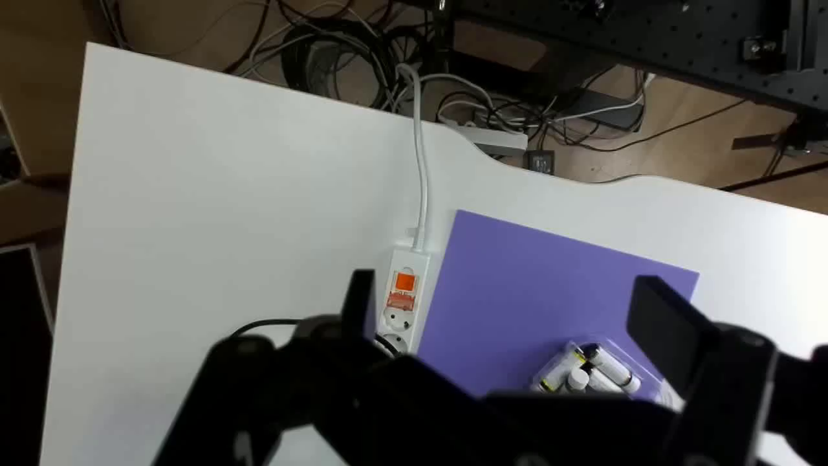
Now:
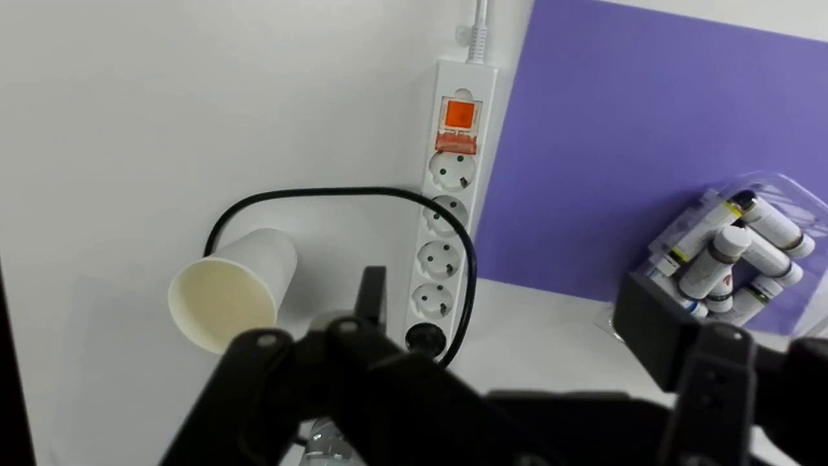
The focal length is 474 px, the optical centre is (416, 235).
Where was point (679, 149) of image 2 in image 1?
[550, 312]
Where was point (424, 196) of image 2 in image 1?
[378, 333]
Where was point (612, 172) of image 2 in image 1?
[508, 324]
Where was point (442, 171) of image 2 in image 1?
[392, 316]
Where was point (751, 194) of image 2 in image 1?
[596, 346]
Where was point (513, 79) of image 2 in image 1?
[442, 259]
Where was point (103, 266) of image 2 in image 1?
[131, 368]
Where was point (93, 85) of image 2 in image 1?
[155, 239]
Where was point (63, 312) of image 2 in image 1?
[88, 402]
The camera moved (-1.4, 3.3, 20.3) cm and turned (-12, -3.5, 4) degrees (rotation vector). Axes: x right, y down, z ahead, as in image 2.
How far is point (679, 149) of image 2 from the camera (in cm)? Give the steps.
In image 1: (550, 312)
Lens distortion: small
Without the rotation = (550, 312) rotated by (12, 3.5, -4) degrees = (582, 202)
Parallax in x = 582 - 679 = -97 px
Pixels from centre = 582 - 416 = 166 px
Depth = (focal length * move right - pixels from centre * move ahead) / parallax = (474 * (-1.4) - 166 * 20.3) / (-97) = (-663.6 - 3369.8) / (-97) = -4033.4 / (-97) = 41.6 cm
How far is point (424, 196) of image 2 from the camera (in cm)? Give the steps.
In image 1: (378, 333)
Lens distortion: small
Without the rotation = (378, 333) rotated by (12, 3.5, -4) degrees = (411, 234)
Parallax in y = 234 - 196 = 38 px
Pixels from centre = 234 - 235 = -1 px
Depth = (focal length * move down - pixels from centre * move ahead) / parallax = (474 * 3.3 - (-1) * 20.3) / 38 = (1564.2 - (-20.3)) / 38 = 1584.5 / 38 = 41.7 cm
